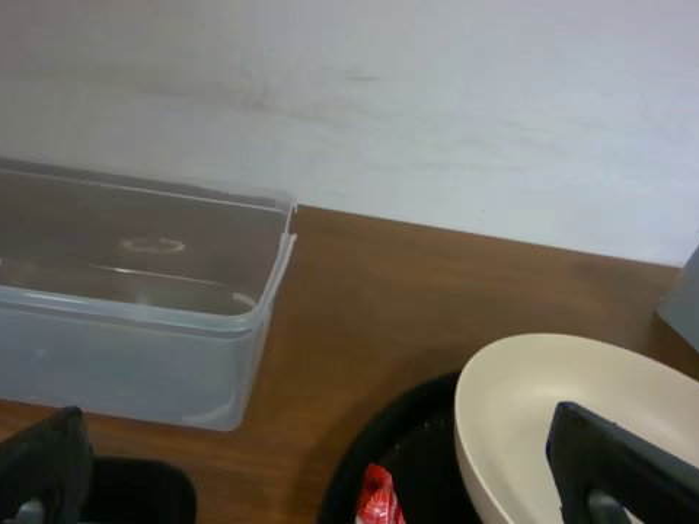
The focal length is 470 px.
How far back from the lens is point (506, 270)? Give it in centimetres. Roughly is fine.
56 centimetres
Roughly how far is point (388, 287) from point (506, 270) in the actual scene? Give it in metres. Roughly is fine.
0.16 metres
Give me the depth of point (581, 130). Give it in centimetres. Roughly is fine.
56 centimetres
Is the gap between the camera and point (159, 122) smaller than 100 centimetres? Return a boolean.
True
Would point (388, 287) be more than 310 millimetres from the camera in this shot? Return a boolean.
True
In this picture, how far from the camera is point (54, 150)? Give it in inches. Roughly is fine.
24 inches
